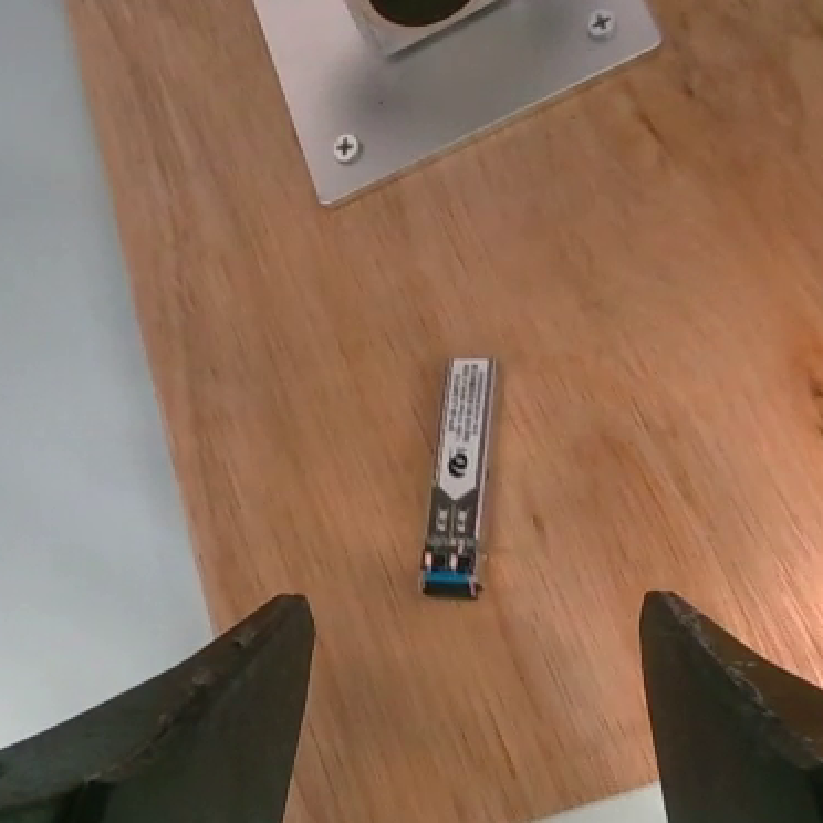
Does the direction the gripper faces take it within 1.1 centimeters of the grey metal plate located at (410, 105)?
no
Could you estimate how far the wooden board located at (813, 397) is from the fingertips of the gripper, in cm?
10.4 centimeters
How far is it, along the gripper's heading, from the fingertips to the grey metal plate, in cm?
15.6 centimeters
